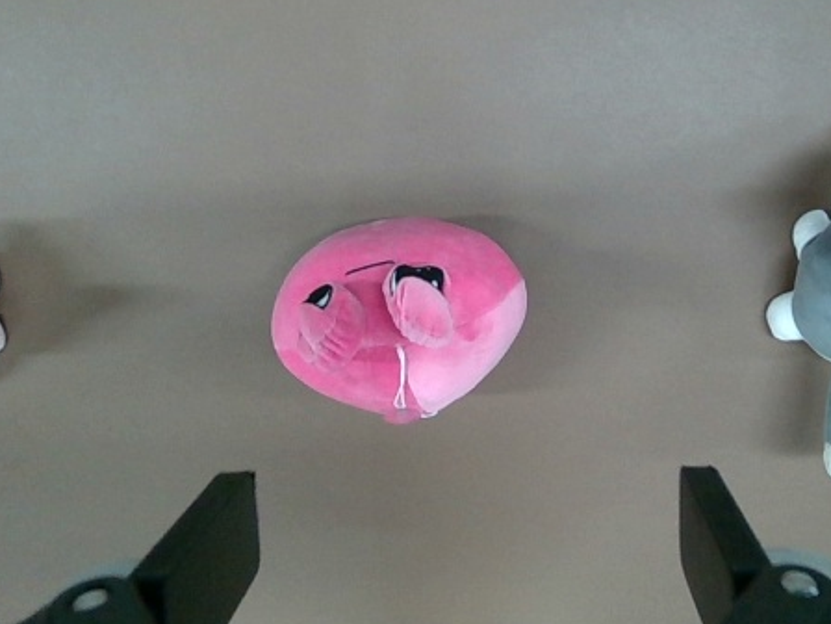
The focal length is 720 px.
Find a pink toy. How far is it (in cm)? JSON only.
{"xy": [397, 311], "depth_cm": 43.8}
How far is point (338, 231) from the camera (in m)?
0.555
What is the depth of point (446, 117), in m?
0.598
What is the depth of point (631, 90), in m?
0.590
